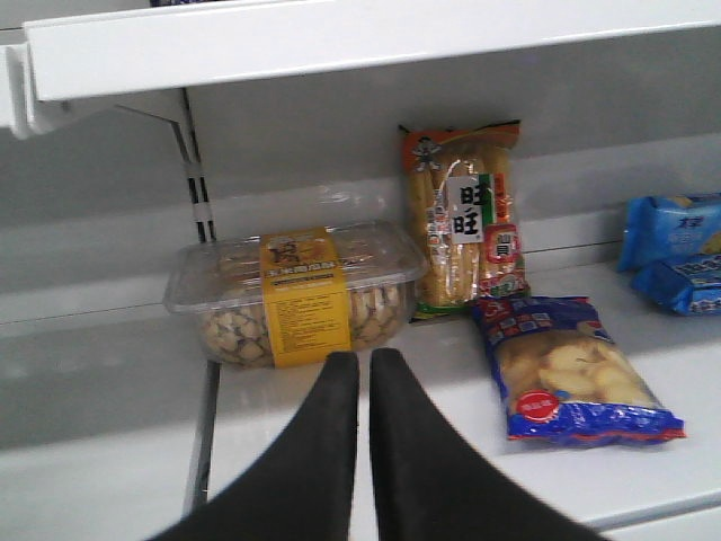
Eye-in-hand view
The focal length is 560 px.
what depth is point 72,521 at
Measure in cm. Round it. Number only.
38
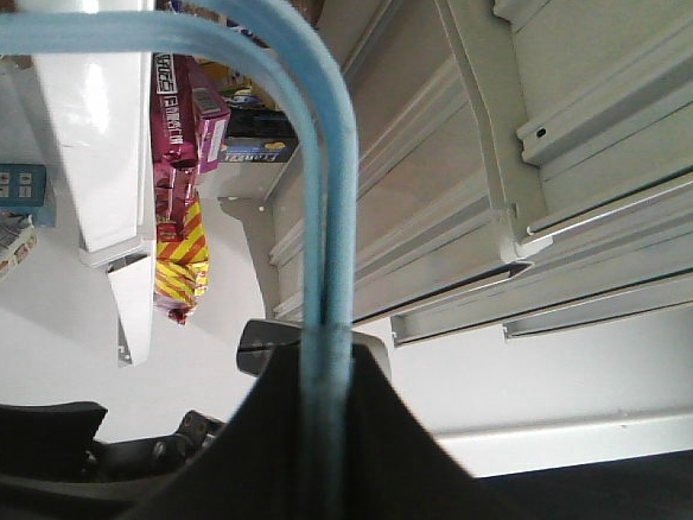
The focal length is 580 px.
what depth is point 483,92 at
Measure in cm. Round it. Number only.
44
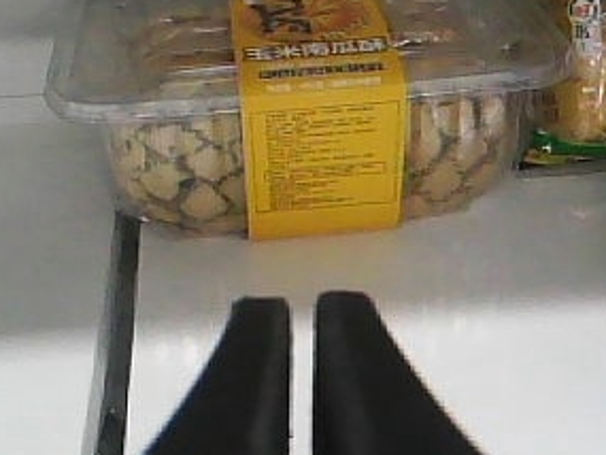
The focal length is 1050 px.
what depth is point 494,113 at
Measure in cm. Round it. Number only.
48
